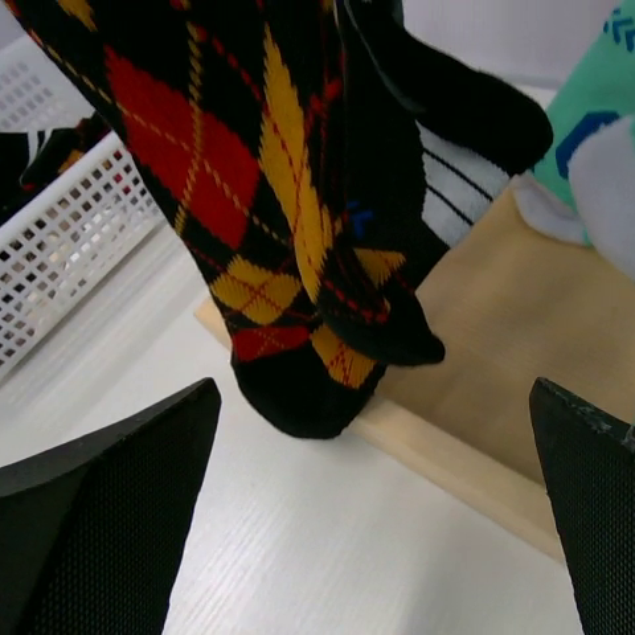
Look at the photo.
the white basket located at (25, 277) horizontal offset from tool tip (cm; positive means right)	-26
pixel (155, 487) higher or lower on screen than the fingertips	lower
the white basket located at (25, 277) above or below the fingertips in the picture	above
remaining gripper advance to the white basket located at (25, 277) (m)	0.18
